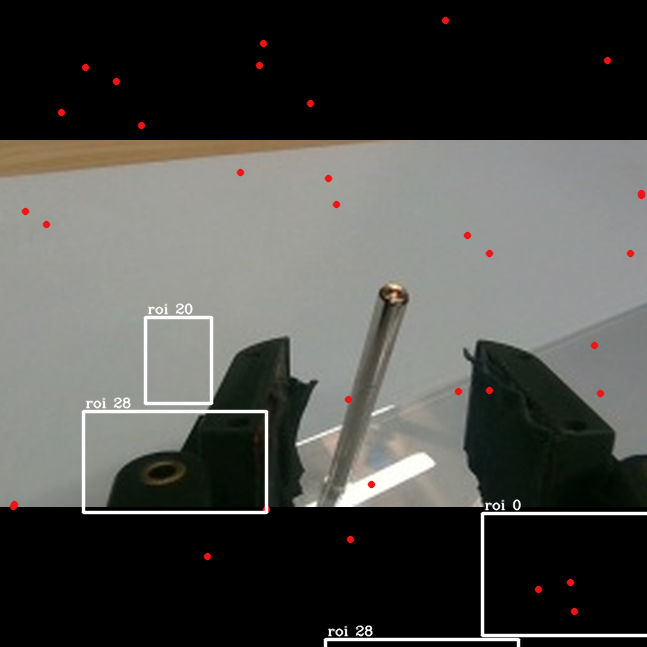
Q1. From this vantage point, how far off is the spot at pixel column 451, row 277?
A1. 23.5 cm.

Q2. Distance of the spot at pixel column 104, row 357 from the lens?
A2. 16.8 cm.

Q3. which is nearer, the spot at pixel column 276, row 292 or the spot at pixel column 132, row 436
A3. The spot at pixel column 132, row 436.

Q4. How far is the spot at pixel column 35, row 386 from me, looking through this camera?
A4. 15.5 cm.

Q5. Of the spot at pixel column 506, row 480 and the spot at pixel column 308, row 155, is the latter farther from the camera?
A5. Yes.

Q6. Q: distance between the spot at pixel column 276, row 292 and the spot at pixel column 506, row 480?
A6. 13.9 cm.

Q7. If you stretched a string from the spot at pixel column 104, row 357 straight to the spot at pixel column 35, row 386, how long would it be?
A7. 2.1 cm.

